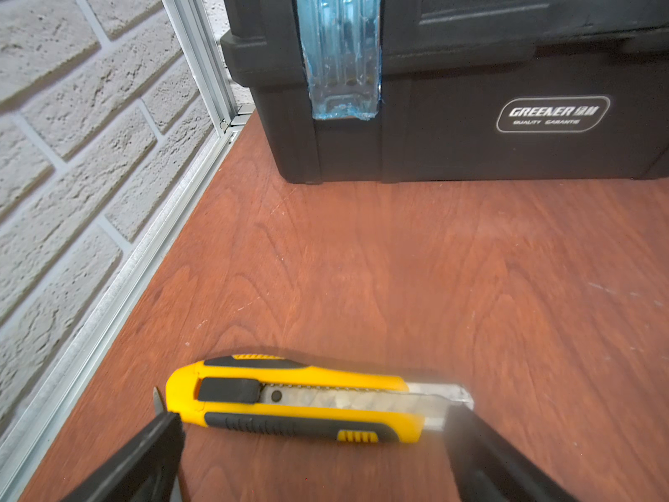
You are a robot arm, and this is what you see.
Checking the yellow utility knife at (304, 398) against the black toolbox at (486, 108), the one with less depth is the yellow utility knife.
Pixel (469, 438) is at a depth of 8 centimetres.
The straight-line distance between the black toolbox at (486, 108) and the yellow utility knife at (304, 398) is 20 centimetres.
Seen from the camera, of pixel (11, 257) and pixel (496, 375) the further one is pixel (11, 257).
